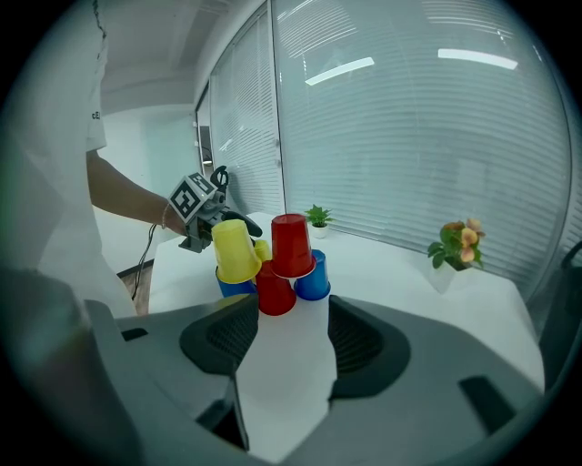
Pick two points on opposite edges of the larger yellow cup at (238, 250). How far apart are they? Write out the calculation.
Actual size ≈ 5.5 cm
Endpoints: (215, 254), (255, 248)
Size in pixels = √((255 - 215)² + (254 - 248)²) = 40 px
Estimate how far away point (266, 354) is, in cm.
14.8
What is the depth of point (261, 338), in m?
0.171
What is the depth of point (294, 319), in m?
0.199
